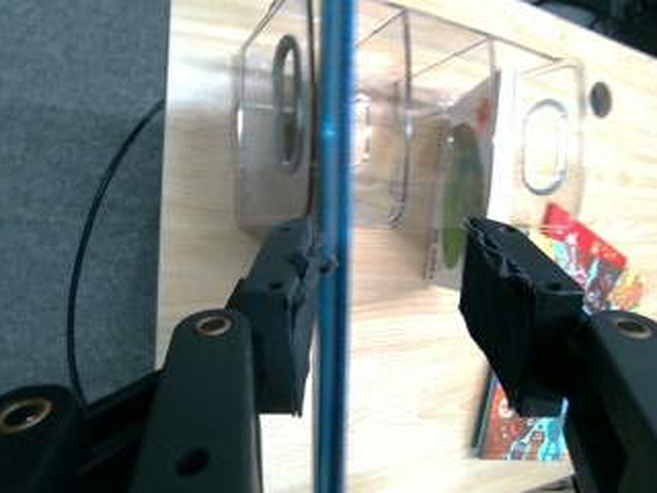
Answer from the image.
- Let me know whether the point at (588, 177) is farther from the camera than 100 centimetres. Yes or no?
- no
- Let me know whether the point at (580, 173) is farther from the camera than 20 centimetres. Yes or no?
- yes
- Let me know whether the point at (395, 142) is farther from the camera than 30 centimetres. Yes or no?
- yes
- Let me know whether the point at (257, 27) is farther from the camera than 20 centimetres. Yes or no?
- yes
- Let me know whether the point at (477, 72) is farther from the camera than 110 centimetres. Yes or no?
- no
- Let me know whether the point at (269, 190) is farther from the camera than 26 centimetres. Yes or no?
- yes
